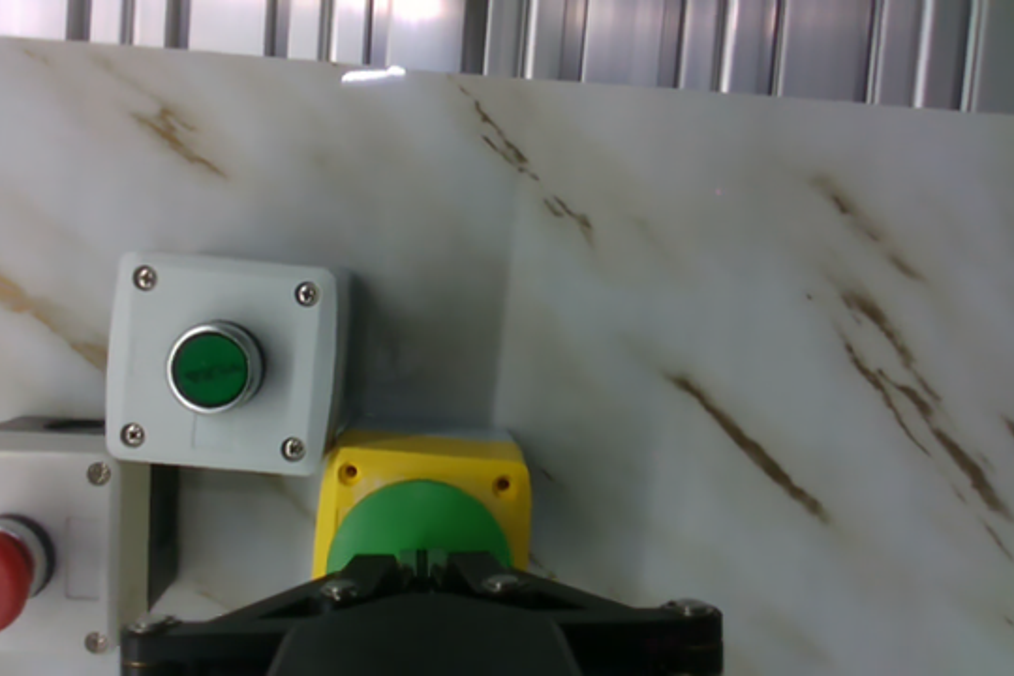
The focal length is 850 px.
What's the grasp width for the small green button at [209, 368]? 24 millimeters or so.
